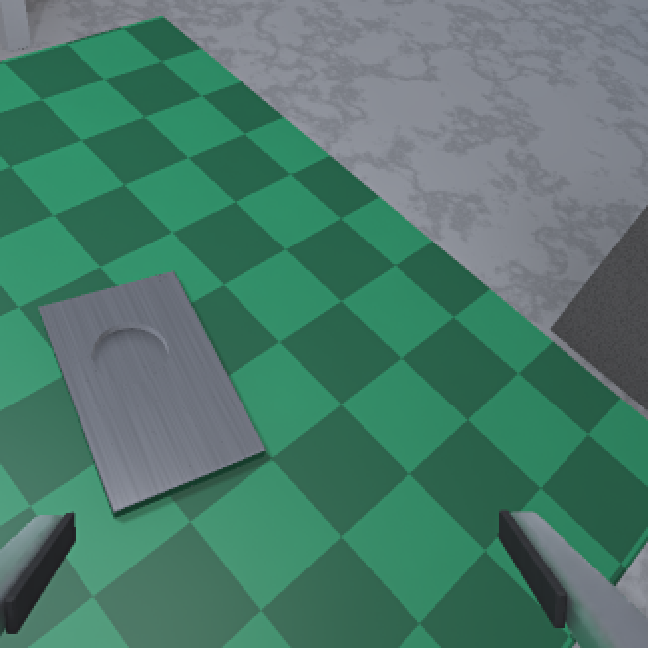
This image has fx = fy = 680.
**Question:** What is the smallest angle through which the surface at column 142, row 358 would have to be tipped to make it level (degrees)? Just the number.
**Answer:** 0

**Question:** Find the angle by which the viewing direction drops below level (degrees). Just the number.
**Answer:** 52

